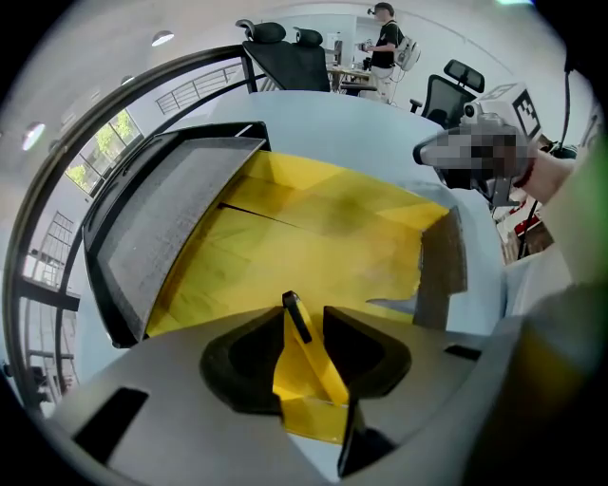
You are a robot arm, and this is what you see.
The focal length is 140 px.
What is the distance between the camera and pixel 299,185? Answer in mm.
158 millimeters

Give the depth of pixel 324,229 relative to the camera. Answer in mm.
142 millimeters

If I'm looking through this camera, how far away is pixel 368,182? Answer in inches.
4.8 inches

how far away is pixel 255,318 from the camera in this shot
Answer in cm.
8.0 centimeters

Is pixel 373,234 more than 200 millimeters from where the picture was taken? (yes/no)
No

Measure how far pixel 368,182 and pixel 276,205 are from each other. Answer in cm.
9.7 centimeters

